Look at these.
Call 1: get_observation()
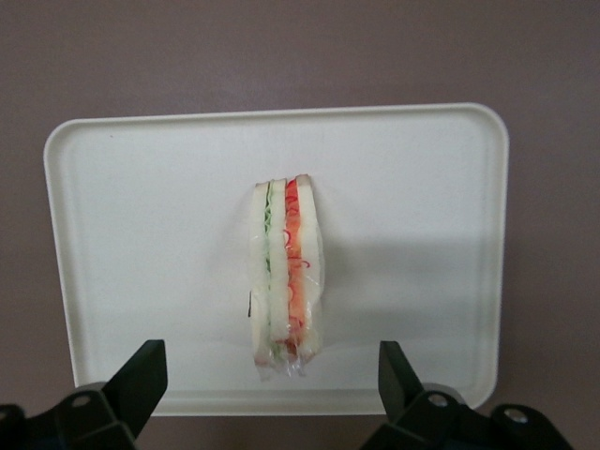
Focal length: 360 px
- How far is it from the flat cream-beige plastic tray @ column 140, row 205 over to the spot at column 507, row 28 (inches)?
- 13.2 inches
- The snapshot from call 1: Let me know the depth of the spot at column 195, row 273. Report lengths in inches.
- 12.7 inches
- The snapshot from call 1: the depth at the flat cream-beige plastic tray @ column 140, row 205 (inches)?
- 12.4 inches
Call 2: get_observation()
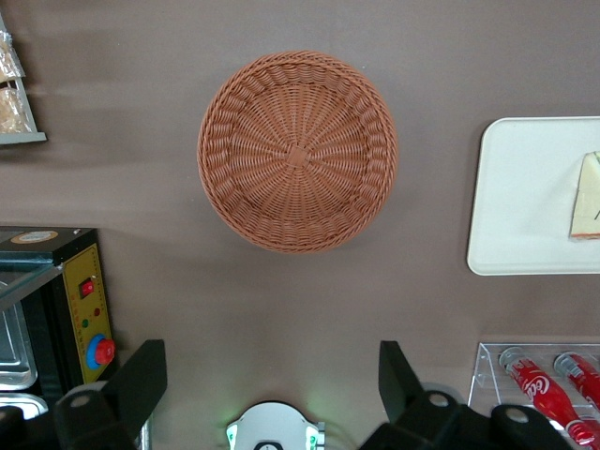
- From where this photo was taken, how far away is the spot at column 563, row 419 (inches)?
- 21.8 inches
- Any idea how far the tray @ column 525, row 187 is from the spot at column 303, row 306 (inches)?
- 16.8 inches
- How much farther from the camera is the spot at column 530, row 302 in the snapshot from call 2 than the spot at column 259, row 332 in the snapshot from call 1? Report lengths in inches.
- 16.7 inches
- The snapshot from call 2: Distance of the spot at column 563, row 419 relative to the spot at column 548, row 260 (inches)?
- 9.9 inches
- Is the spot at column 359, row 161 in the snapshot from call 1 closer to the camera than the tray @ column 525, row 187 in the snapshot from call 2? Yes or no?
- Yes
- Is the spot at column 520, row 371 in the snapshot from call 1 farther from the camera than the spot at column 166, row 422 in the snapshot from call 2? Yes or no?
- No
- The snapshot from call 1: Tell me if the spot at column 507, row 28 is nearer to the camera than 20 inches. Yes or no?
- Yes
